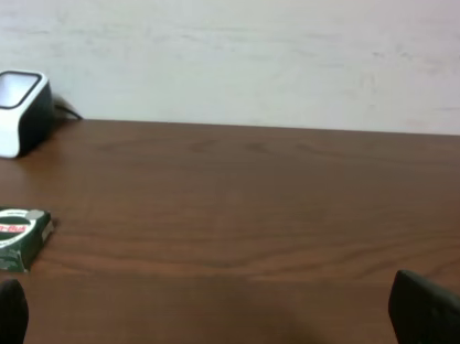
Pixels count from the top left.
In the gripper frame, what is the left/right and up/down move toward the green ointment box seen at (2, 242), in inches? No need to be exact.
Left: 7 in / down: 4 in
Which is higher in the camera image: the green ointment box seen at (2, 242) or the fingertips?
The green ointment box seen at (2, 242)
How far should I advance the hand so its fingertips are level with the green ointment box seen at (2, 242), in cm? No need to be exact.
Approx. 19 cm
